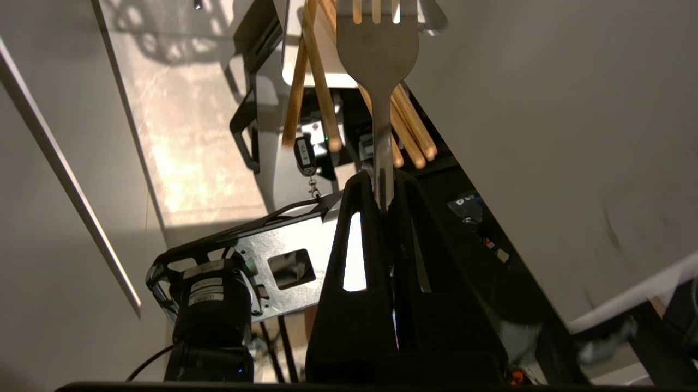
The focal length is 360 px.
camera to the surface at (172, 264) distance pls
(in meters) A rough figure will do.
0.46 m.
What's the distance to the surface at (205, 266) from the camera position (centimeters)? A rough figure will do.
46 cm.
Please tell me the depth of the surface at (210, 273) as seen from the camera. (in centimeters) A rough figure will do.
45 cm.
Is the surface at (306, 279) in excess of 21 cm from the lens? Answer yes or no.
Yes.
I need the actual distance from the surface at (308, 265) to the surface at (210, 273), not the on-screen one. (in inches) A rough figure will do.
5 in.
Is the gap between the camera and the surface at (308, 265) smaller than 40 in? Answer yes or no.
Yes.
